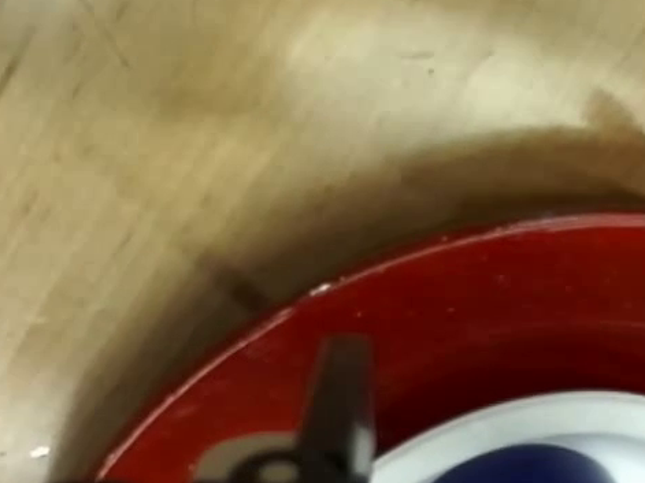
Operator: Give the depth of pixel 189,7 relative to the camera. No need to be exact. Reply in plain English.
Robot: Roughly 20 cm from the viewpoint.
Operator: Estimate, in the real 3D scene, the distance from pixel 337,312 to pixel 195,294. No need to be exact. Reply in plain English.
Robot: Around 4 cm.
Operator: Please compute the straight-line distance between pixel 137,308 and pixel 189,7. No need to be exact. Reply in plain English.
Robot: About 7 cm.
